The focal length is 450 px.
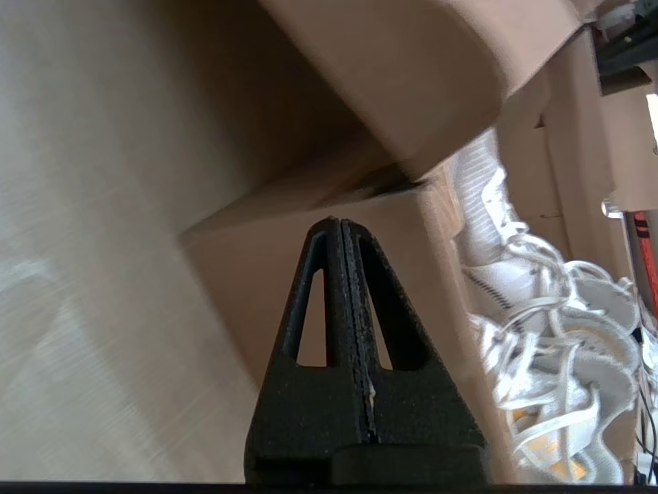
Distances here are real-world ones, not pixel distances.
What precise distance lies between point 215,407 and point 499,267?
198mm

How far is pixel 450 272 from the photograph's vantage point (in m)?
0.143

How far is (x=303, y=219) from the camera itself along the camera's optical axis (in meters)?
0.162

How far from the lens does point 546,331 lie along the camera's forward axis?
11.32 inches

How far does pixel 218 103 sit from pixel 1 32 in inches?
3.80

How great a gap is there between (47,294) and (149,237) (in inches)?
1.93

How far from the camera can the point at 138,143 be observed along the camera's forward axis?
0.206 meters

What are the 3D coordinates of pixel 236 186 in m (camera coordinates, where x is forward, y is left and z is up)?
(0.244, 0.051, 0.033)

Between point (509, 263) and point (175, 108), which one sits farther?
point (509, 263)

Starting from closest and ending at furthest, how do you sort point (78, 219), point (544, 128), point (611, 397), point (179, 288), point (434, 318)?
point (434, 318), point (78, 219), point (179, 288), point (611, 397), point (544, 128)

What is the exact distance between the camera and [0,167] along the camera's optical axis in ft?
0.538

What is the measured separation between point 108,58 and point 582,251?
35.9 cm

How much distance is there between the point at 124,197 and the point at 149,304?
5.0cm

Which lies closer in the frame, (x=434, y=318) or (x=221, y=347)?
(x=434, y=318)

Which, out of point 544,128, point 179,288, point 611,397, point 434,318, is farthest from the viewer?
point 544,128

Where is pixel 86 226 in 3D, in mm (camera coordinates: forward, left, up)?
(183, 103, 9)

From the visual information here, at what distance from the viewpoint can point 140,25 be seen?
8.33 inches

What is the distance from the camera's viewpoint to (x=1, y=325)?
0.160 metres

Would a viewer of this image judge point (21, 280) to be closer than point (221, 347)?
Yes

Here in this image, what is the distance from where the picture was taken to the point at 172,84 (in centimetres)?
22.1

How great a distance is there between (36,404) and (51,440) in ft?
0.052

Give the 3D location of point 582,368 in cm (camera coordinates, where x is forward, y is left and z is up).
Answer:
(27.4, -15.1, -7.3)

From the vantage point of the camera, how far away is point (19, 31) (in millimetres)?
172
